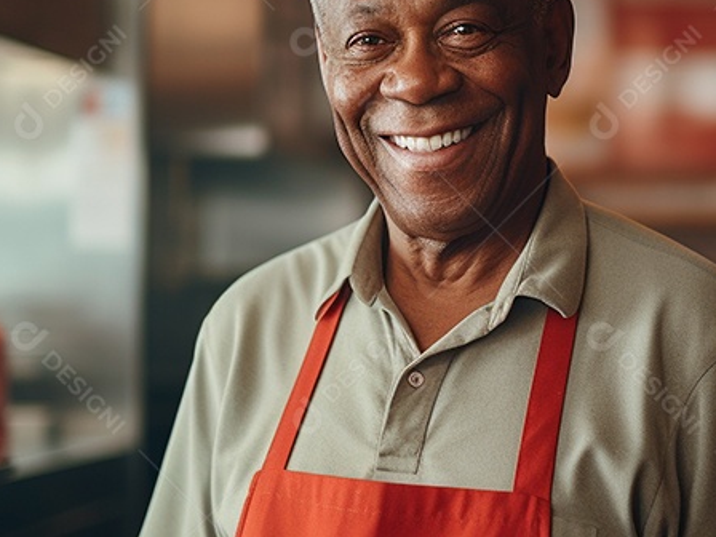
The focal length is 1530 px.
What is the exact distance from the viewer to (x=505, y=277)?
1633mm

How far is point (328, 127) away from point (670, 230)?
123cm

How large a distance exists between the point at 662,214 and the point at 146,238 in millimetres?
1974

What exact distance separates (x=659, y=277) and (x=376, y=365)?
0.31m

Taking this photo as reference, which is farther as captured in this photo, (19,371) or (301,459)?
(19,371)

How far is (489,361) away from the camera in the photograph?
1.58 m

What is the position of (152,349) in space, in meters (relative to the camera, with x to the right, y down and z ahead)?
(-0.54, 0.21, 4.13)

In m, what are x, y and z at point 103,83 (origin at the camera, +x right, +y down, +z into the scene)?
(-0.65, -0.47, 3.98)

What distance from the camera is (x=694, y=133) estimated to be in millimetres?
5180

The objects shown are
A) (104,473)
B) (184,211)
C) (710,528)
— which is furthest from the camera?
(184,211)

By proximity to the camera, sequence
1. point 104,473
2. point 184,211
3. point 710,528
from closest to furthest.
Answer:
point 710,528 < point 104,473 < point 184,211

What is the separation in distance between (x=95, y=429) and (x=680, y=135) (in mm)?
2310

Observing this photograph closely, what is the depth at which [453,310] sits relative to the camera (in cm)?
166

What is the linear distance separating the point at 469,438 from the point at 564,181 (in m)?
0.33

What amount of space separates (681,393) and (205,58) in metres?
2.90

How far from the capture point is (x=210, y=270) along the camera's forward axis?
4496 millimetres

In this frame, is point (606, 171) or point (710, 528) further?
point (606, 171)

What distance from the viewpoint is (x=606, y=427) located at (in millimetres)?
1503

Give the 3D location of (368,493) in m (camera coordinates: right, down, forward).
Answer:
(0.01, 0.22, 1.54)

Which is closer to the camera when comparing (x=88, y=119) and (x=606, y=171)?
(x=88, y=119)

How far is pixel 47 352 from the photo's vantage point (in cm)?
403

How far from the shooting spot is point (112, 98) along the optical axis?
13.0 ft

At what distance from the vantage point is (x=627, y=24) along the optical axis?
5.25 meters
